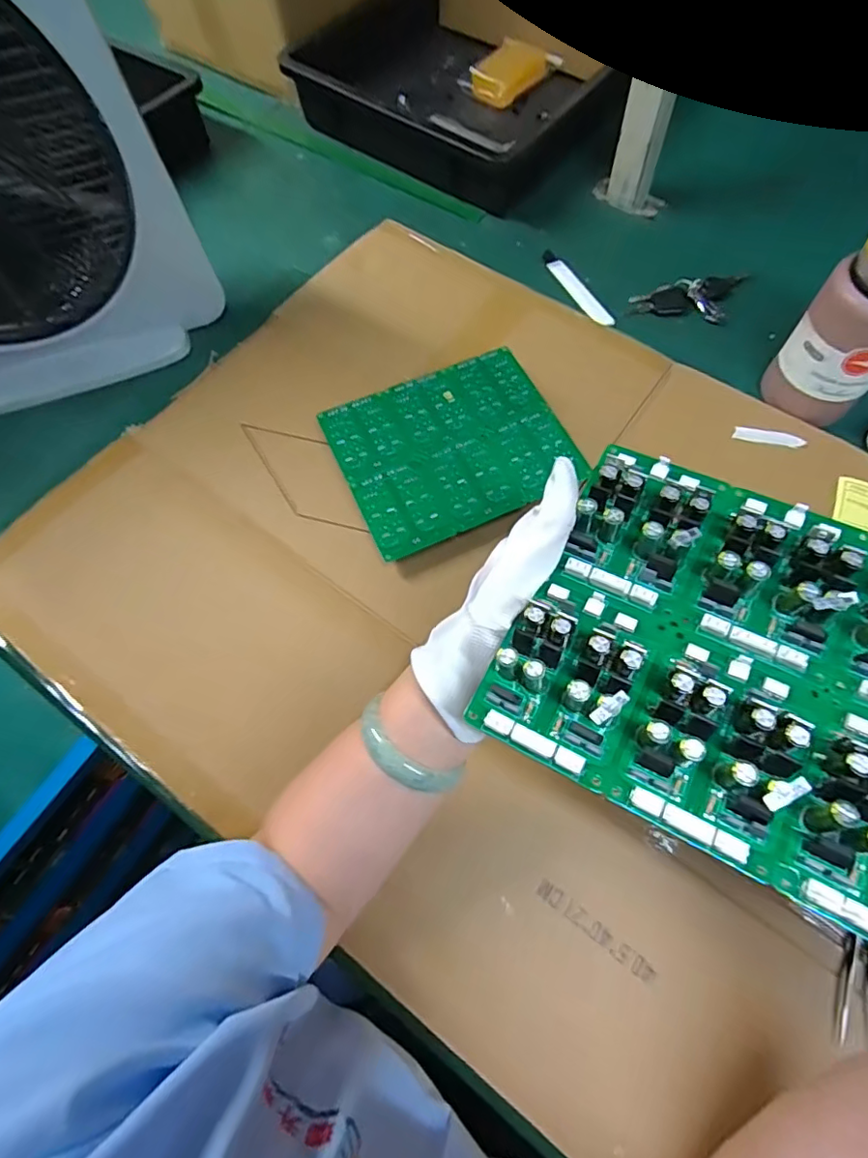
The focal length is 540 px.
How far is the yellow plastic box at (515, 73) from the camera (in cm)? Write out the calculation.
Endpoints: (475, 98), (539, 48)
Physical size ≈ 11.9 cm
Size in pixels = √((539 - 475)² + (98 - 48)²) = 81 px
Distance = focal length × physical size / size in pixels = 540 × 11.9 / 81 = 79.3 cm
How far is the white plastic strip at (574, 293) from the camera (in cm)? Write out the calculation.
Endpoints: (545, 252), (609, 327)
Physical size ≈ 11.8 cm
Size in pixels = √((609 - 545)² + (327 - 252)²) = 99 px
Distance = focal length × physical size / size in pixels = 540 × 11.8 / 99 = 64.4 cm
